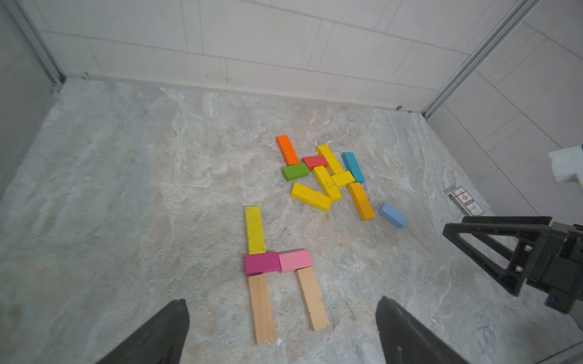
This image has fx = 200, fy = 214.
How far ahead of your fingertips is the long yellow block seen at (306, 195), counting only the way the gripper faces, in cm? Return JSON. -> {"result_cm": 31.8}
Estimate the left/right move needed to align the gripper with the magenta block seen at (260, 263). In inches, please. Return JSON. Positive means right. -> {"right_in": -1.5}
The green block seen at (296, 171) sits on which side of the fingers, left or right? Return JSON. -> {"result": "right"}
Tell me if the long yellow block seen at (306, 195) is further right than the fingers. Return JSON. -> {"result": true}
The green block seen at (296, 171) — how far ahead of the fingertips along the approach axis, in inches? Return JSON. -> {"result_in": 14.3}
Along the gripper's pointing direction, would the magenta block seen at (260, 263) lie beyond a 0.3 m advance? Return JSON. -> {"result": false}
